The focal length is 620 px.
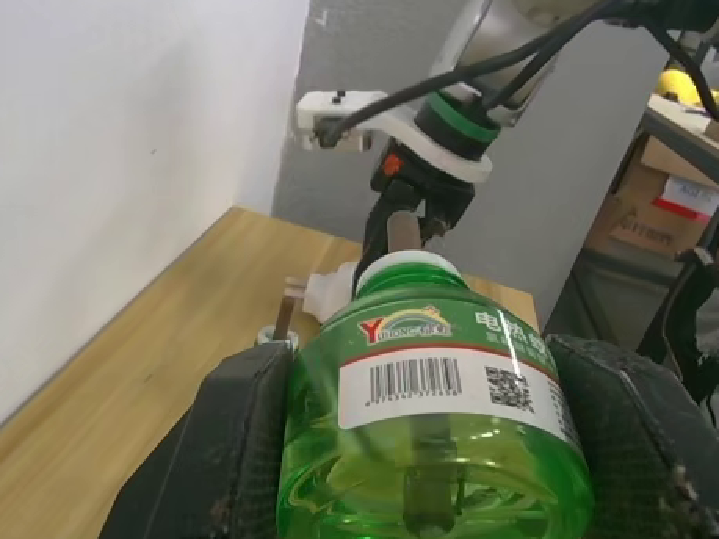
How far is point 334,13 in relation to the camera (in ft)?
2.25

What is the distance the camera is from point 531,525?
0.257 feet

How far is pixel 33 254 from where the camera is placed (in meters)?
0.29

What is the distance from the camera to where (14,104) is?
0.25m

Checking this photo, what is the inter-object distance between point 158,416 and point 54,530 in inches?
3.27

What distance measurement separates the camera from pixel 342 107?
33.5 cm

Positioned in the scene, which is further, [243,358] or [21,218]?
[21,218]

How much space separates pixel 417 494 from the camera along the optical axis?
0.07m

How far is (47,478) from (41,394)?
0.198 ft

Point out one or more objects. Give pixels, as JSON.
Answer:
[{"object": "clear green plastic liquid bottle", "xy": [433, 455]}]

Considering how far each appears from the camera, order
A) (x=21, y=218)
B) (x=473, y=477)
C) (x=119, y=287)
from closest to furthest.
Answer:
(x=473, y=477), (x=21, y=218), (x=119, y=287)

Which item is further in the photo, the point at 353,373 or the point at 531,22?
the point at 531,22

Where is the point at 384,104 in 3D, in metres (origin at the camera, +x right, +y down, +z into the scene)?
(0.012, -0.083, 0.319)

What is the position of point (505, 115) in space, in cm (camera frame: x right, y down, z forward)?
(7.4, -7.9, 32.4)

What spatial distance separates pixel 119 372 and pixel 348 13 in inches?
19.26

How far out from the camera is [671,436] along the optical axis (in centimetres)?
6.4

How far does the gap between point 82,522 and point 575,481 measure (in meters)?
0.26

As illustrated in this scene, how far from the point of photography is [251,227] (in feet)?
1.90
